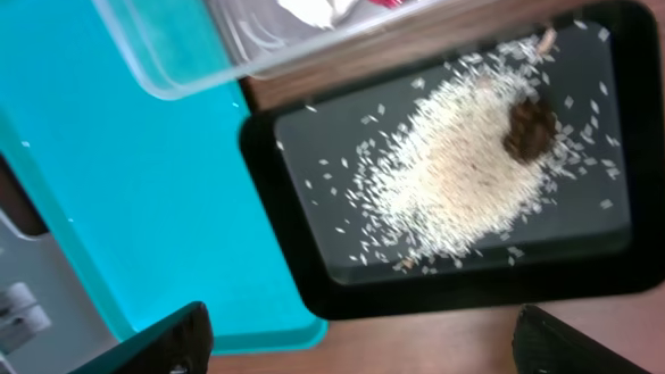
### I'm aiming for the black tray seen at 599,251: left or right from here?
right

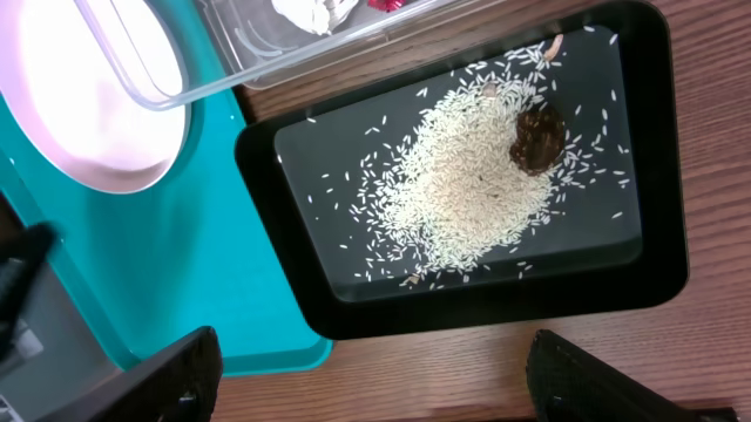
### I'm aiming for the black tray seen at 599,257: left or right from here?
right

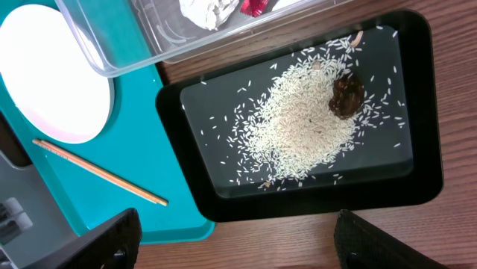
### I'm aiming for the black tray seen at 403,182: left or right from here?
right

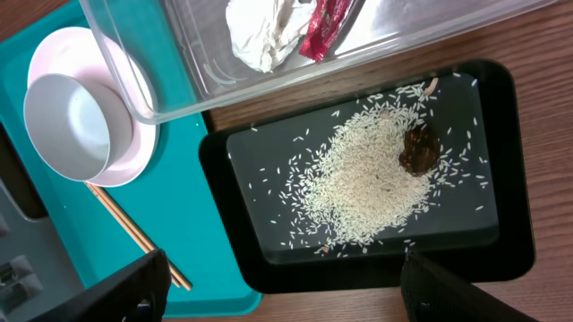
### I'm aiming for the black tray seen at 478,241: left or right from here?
right

